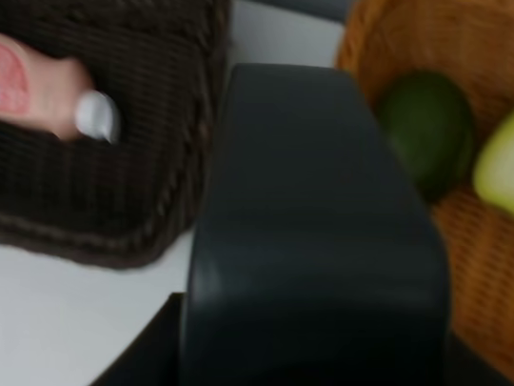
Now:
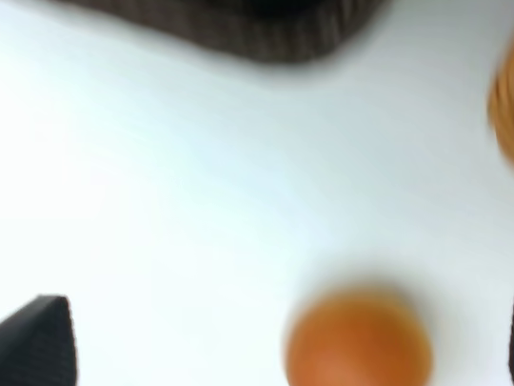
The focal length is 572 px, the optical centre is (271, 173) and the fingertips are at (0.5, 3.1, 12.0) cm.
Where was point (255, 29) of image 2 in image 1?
[109, 244]
